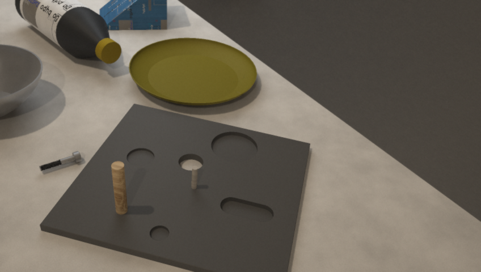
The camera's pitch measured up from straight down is 52 deg.
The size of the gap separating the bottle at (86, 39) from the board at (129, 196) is 8.1 centimeters.
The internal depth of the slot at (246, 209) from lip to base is 0.5 centimeters.
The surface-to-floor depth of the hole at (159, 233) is 0.3 centimeters.
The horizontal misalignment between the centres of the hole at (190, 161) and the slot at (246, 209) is 8.3 centimeters.
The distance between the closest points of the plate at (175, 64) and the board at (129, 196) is 1.2 centimeters.
